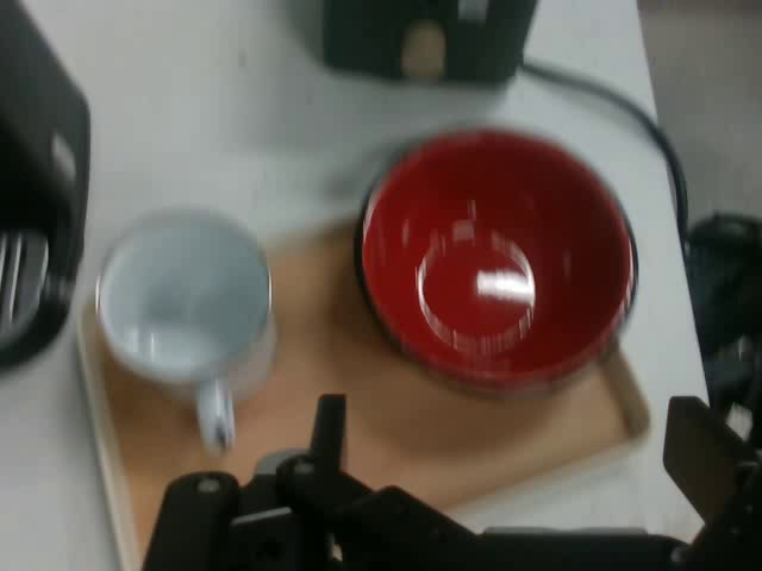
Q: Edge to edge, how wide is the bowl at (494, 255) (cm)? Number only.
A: 15
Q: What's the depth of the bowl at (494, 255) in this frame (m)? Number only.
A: 0.46
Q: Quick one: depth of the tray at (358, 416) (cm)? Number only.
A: 43
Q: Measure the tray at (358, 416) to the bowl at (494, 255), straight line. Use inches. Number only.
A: 5
